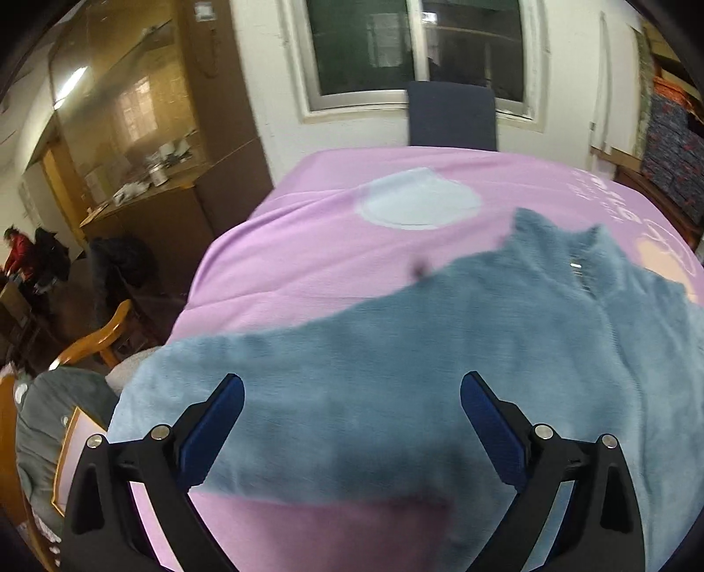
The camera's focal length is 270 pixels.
**Question:** dist the fleece at (440, 352) to pixel (494, 290) in metres? Answer in JSON.
**Answer:** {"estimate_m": 0.068}

**Question:** i need the depth for the blanket at (308, 247)
I need it in metres. Answer in JSON.
**Answer:** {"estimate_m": 0.267}

**Question:** the depth at the pale blue blob at (418, 205) in metres? Answer in JSON.
**Answer:** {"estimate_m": 0.304}

**Question:** Find the distance between the fleece at (440, 352) and the camera. I need it in metres. Answer in JSON.
**Answer:** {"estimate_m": 0.158}

**Question:** Looking at this photo, would you say pixel (202, 390) is nearer to the camera than the chair at (451, 115)? Answer in JSON.
**Answer:** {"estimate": true}

**Question:** Which is further into the scene, pixel (153, 358) or pixel (288, 288)? Answer in JSON.
**Answer:** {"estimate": "pixel (288, 288)"}

